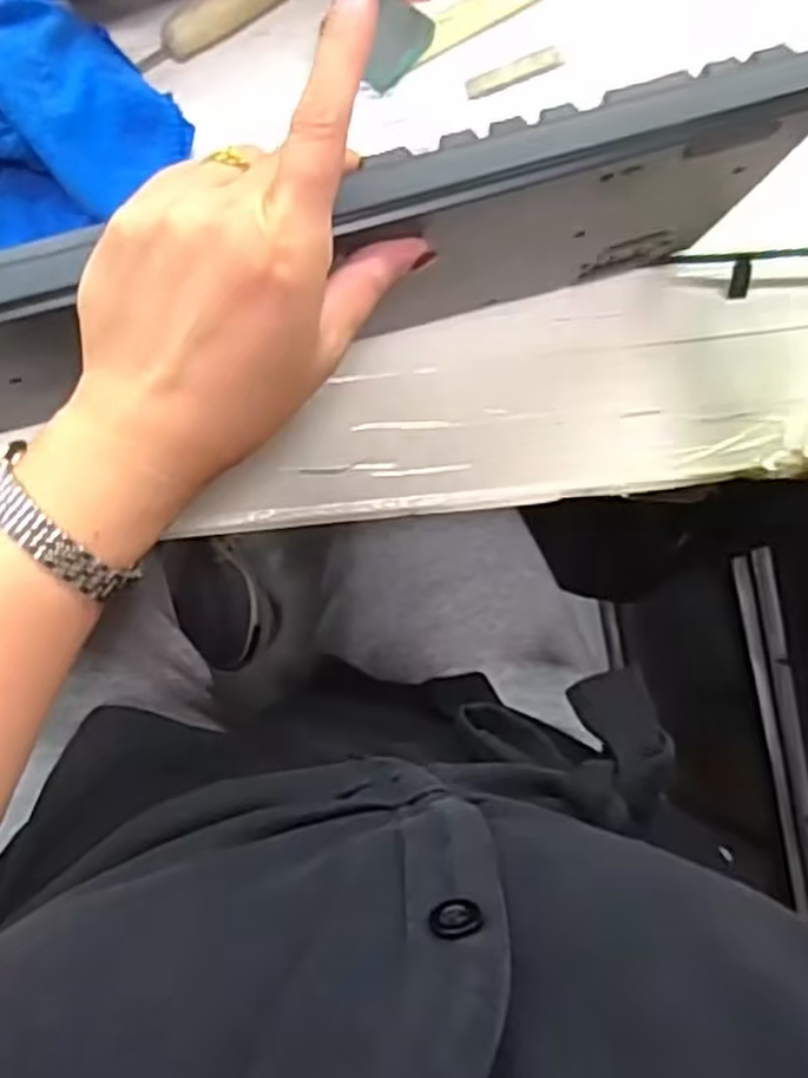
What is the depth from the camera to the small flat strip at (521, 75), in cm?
46.2
